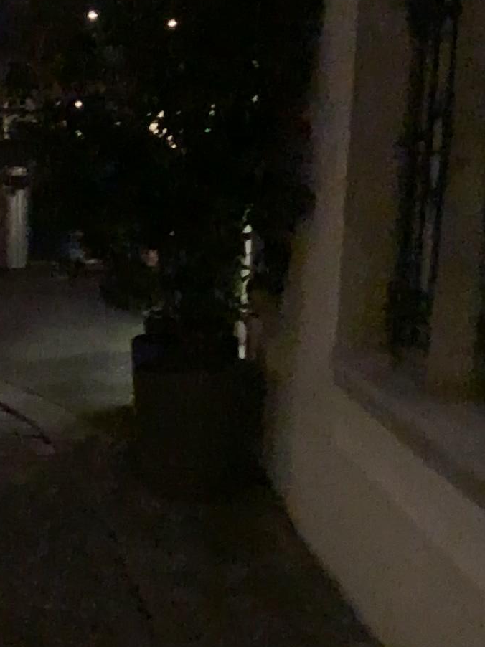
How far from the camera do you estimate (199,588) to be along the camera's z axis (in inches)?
146

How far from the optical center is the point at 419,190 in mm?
3537

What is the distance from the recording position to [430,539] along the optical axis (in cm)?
286

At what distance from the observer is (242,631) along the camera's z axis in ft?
11.0

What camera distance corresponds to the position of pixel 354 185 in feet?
13.2

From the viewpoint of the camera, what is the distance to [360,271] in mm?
3944

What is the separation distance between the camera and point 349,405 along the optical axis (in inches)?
144

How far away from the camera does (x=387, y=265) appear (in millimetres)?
3761
